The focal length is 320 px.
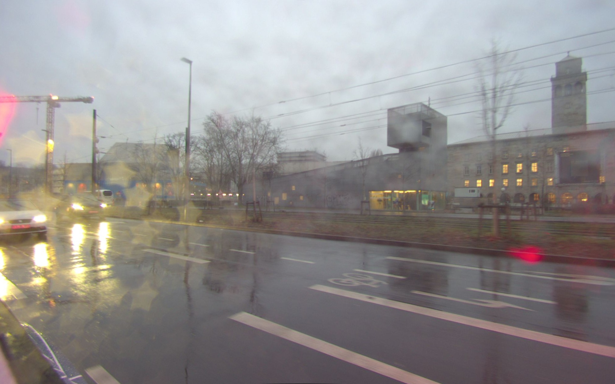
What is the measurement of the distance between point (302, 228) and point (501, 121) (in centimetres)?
787

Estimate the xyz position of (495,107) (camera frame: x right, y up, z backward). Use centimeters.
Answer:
(562, 237, -931)

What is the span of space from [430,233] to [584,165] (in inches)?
1797

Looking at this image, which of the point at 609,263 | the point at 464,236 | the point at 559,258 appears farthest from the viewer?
the point at 464,236

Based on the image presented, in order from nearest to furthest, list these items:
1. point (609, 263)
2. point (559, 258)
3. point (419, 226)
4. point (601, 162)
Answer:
point (609, 263)
point (559, 258)
point (419, 226)
point (601, 162)

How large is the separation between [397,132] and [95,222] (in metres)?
35.4

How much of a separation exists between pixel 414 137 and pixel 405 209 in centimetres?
1012

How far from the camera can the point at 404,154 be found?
3712cm

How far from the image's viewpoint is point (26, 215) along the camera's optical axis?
12320 millimetres

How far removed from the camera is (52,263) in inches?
279

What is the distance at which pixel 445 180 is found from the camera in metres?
46.2

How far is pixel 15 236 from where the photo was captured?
11737 millimetres

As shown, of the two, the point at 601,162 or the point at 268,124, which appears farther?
the point at 601,162

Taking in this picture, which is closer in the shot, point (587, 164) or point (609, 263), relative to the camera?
point (609, 263)

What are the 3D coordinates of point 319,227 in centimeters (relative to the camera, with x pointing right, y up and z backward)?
(73, -153, -1398)

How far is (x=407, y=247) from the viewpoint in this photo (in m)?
8.81

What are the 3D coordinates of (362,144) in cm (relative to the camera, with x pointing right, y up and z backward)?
(443, 338, -2374)

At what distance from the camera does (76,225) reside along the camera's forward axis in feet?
55.6

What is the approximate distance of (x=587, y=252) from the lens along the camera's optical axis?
278 inches

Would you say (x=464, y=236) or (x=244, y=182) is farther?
(x=244, y=182)

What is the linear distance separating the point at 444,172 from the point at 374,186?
10739 mm

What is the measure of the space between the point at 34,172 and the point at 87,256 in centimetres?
4426

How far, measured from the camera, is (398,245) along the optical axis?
889 cm
